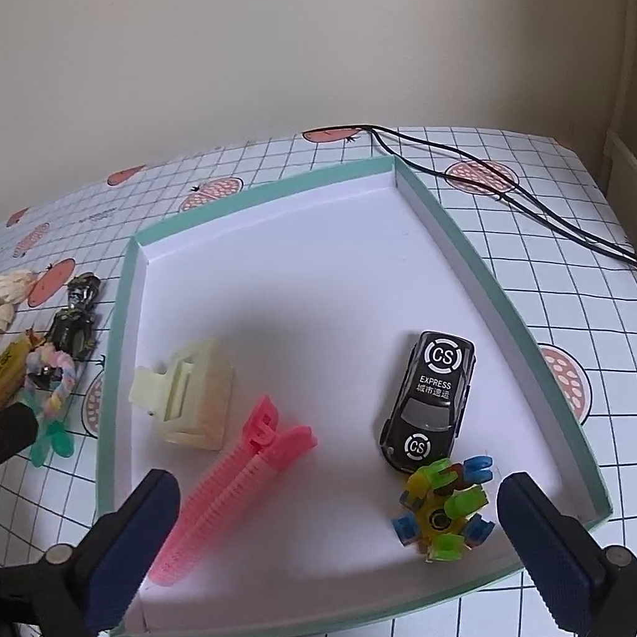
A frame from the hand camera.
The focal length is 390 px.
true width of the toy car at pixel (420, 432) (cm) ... 3.0
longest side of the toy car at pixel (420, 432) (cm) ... 6.8
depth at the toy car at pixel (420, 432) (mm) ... 164
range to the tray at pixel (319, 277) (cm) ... 25.1
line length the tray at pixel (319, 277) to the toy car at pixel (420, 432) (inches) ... 5.1
